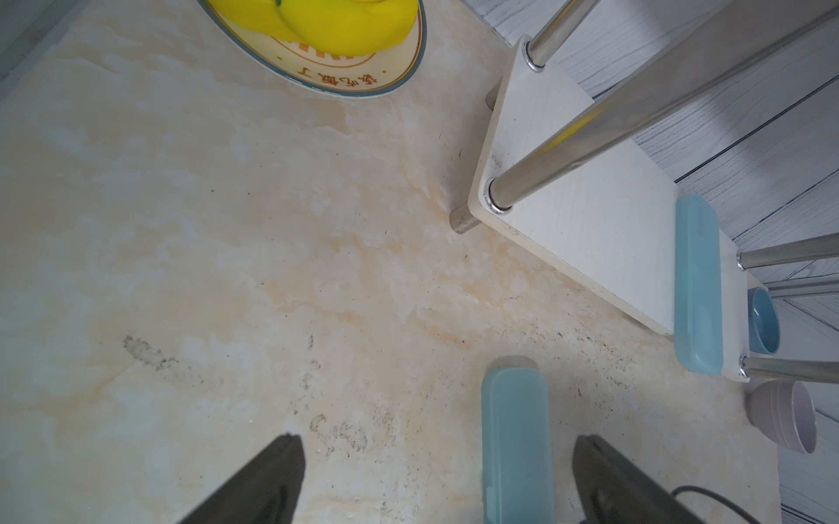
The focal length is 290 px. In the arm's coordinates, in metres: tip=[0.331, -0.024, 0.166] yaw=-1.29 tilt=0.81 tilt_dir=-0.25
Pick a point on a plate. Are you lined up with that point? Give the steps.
Plate: pixel (354, 77)
Spot straight below the gripper: (336, 386)
Offset right in the image ≈ -0.003 m
Offset up in the image ≈ 0.246 m
Image right, in the arm's axes = (cos(yaw), sin(yaw)) = (cos(-1.29), sin(-1.29)) = (0.277, -0.961)
Image up, in the arm's axes = (-sin(yaw), cos(yaw)) = (0.961, 0.277)
Move = offset right · image right + offset up · image up = -0.003 · (0.277, -0.961) + 0.246 · (0.961, 0.277) = (0.236, 0.071) m
Target = tip + move = (0.331, -0.024) + (0.236, 0.071) = (0.567, 0.047) m
Length of the move = √(0.236² + 0.071²) = 0.246 m
Lined up (within 0.02 m)? 0.246 ≥ 0.02, so no
